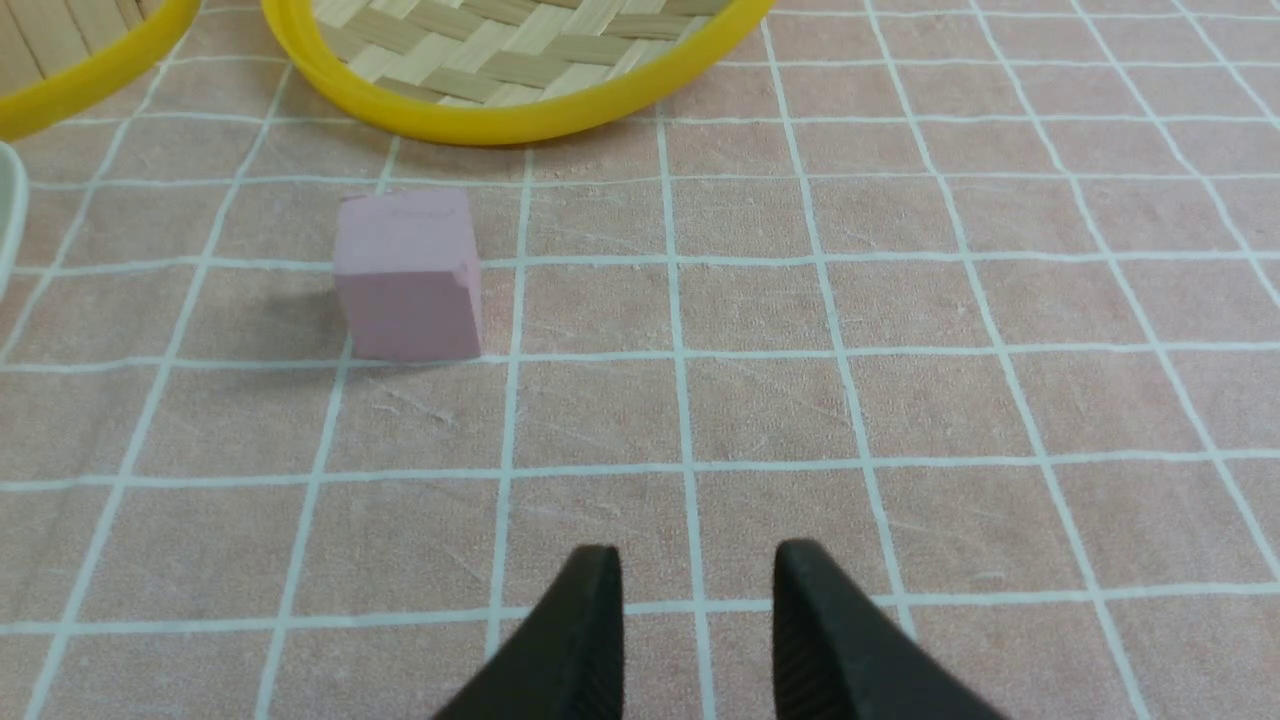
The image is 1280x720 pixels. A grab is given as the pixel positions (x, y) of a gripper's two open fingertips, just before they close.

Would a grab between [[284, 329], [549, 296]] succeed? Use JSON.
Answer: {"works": true}

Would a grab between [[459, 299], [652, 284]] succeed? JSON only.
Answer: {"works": false, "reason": "finger_hits_object"}

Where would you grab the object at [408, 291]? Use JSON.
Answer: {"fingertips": [[317, 304], [518, 291]]}

